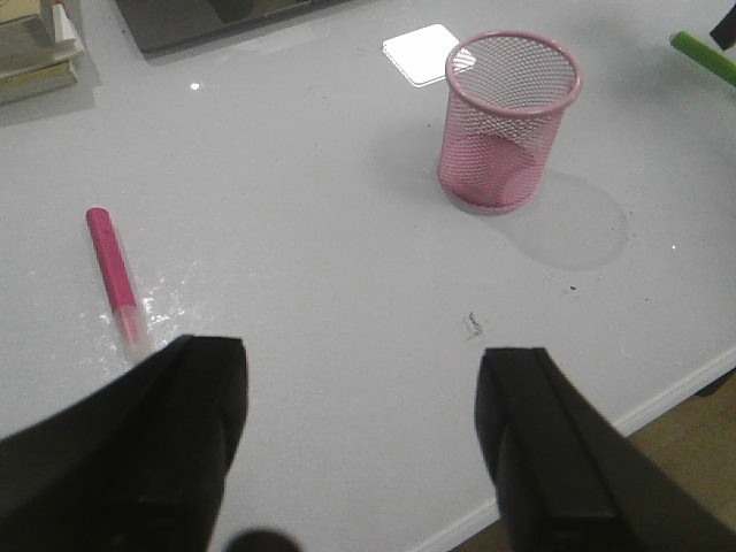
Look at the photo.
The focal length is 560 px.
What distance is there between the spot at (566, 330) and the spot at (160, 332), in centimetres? approx. 26.8 centimetres
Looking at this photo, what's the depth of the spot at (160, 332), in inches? approx. 14.8 inches
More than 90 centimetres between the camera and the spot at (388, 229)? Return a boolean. false
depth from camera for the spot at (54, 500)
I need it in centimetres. approx. 6.6 centimetres
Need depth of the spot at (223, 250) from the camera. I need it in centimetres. approx. 41.4 centimetres
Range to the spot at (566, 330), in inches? approx. 14.6 inches
